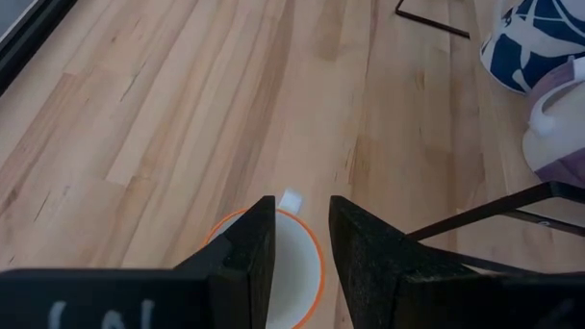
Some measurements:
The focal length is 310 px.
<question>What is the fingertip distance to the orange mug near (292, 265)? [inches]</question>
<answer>Around 4.8 in to the orange mug near (292, 265).</answer>
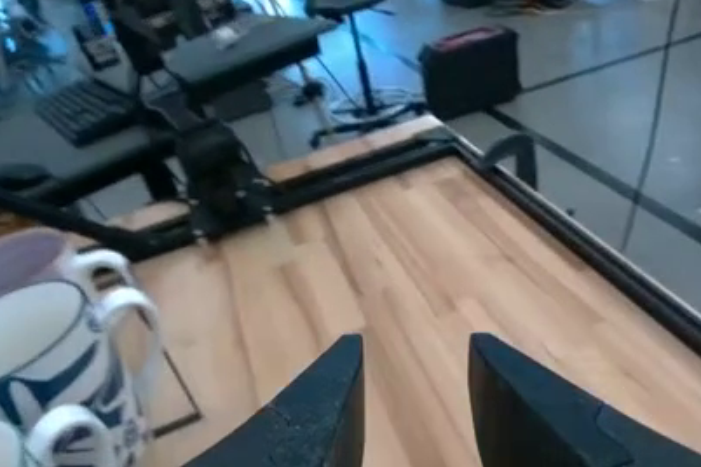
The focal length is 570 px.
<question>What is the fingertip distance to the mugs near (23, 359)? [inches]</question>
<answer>Around 9.7 in to the mugs near (23, 359).</answer>
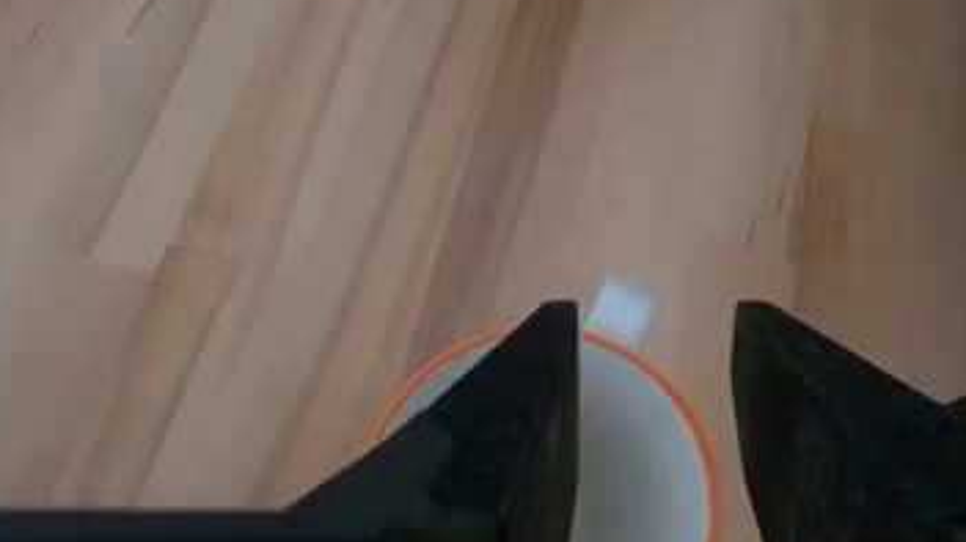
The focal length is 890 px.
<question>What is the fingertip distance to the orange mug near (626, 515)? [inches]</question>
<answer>Around 4.8 in to the orange mug near (626, 515).</answer>
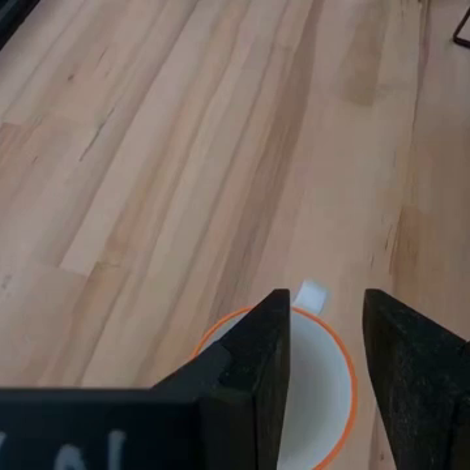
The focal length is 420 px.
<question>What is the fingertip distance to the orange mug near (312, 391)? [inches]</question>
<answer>Around 4.8 in to the orange mug near (312, 391).</answer>
